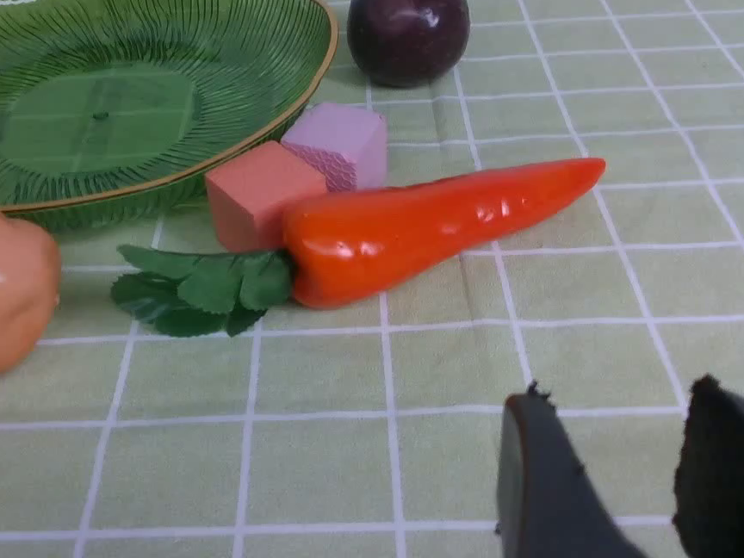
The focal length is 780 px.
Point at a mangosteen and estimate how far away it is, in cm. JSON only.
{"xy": [408, 27], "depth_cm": 38.2}
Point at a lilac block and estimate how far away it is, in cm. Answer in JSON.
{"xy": [335, 137], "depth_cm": 32.3}
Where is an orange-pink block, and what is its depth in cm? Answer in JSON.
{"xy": [266, 180], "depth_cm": 30.3}
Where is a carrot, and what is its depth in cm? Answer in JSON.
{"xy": [366, 236], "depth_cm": 28.1}
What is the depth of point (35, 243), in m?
0.272
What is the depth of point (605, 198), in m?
0.336
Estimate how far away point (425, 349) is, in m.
0.281
